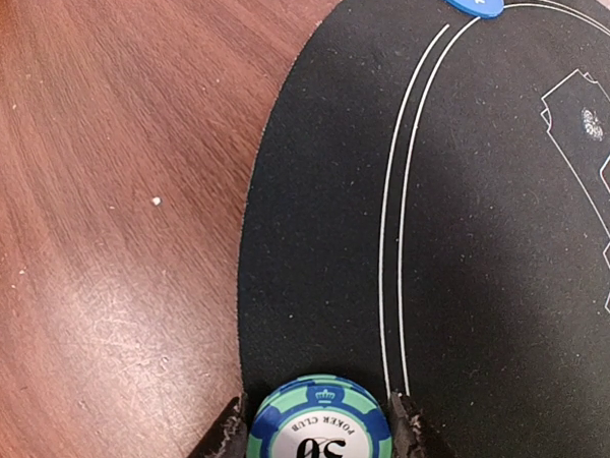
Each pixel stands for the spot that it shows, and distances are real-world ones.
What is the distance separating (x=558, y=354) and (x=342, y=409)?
0.098 m

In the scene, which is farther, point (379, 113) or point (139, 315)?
point (379, 113)

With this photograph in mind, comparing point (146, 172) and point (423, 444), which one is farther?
point (146, 172)

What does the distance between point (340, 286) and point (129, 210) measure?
0.244 ft

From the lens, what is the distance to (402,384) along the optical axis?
10.2cm

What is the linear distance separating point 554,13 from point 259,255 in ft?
0.810

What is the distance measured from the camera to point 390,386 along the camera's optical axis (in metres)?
0.101

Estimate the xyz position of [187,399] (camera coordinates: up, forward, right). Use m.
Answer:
(-0.054, 0.096, -0.037)

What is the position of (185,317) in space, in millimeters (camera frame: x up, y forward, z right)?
(-28, 102, -38)

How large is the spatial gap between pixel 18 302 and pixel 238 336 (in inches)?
3.36

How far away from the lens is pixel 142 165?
0.362 feet

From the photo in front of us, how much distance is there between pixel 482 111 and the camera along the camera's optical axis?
129 mm

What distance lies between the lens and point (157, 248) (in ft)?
0.345

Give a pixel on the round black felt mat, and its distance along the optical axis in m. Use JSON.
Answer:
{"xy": [474, 241], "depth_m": 0.115}

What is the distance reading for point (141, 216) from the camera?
0.350 feet

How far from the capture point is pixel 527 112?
13.3cm

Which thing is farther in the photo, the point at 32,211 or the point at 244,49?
the point at 244,49

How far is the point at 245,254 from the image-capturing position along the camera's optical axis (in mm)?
105
